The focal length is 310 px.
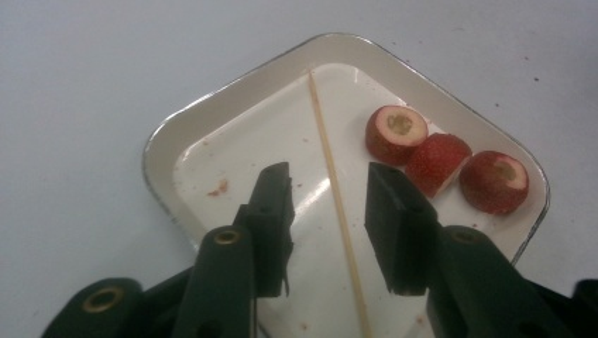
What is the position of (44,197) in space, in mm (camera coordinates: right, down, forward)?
(-117, 13, 139)

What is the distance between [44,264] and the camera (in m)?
0.125

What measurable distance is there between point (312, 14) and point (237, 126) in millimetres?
117

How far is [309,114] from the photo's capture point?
0.173 m

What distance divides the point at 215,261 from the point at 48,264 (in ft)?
0.354

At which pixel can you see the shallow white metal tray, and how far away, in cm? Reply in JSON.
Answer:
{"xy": [184, 127], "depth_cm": 15.0}

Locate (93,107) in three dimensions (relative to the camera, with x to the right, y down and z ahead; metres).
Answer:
(-0.112, -0.034, 0.166)

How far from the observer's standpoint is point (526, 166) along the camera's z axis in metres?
0.152

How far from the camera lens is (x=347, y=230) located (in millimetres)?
141

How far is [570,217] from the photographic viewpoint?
0.520ft

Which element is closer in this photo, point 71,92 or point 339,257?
point 339,257

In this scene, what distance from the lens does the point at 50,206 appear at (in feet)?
0.450

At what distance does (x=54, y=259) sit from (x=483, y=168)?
193mm

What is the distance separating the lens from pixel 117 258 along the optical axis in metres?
0.129

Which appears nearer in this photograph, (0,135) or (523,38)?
(0,135)

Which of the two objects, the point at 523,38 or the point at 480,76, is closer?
the point at 480,76

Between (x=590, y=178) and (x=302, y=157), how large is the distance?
0.540ft

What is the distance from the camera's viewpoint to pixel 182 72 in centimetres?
18.5

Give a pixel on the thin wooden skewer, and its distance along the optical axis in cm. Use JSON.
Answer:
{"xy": [332, 175], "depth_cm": 15.5}
